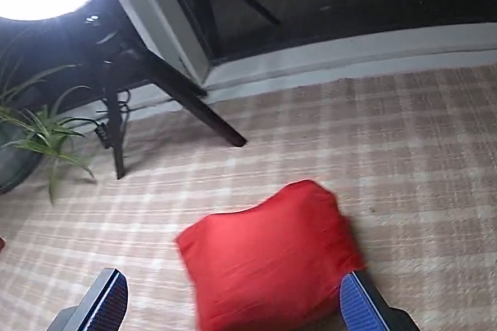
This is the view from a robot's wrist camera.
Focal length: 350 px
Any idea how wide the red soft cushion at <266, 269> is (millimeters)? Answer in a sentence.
From the image, the width of the red soft cushion at <266, 269> is estimated at 111 millimeters.
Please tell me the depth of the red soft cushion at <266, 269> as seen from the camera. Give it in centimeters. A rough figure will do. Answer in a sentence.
The camera sees the red soft cushion at <266, 269> at a depth of 21 centimeters.
